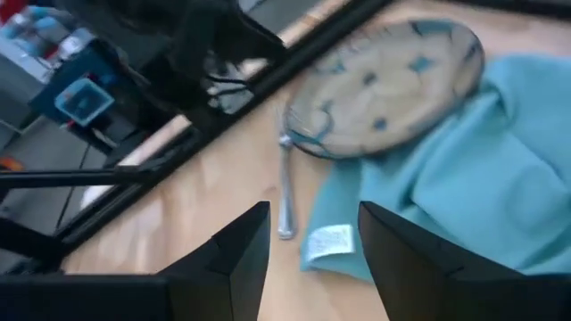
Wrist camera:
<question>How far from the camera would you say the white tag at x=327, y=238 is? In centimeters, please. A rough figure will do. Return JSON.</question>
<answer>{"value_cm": 22}</answer>
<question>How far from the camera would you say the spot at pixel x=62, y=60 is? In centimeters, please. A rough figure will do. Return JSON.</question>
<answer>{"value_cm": 191}</answer>
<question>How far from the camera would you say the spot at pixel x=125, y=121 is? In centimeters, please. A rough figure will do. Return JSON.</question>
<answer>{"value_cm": 226}</answer>
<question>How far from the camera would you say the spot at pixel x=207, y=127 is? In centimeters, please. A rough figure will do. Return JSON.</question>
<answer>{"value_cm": 47}</answer>
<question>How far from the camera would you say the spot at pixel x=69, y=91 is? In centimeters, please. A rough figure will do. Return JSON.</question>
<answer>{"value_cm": 196}</answer>
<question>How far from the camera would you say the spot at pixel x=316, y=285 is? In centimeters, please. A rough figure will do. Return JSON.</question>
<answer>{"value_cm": 24}</answer>
